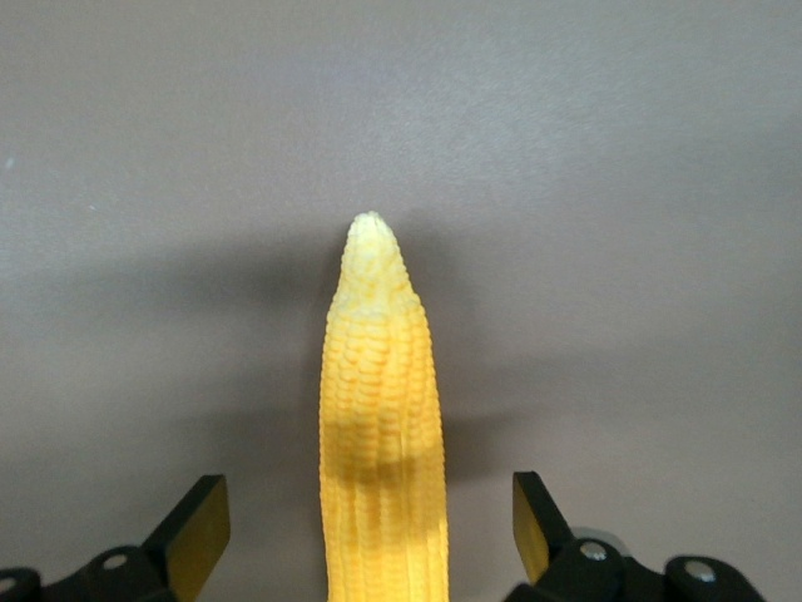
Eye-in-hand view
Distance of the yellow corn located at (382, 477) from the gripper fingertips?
0.4 cm

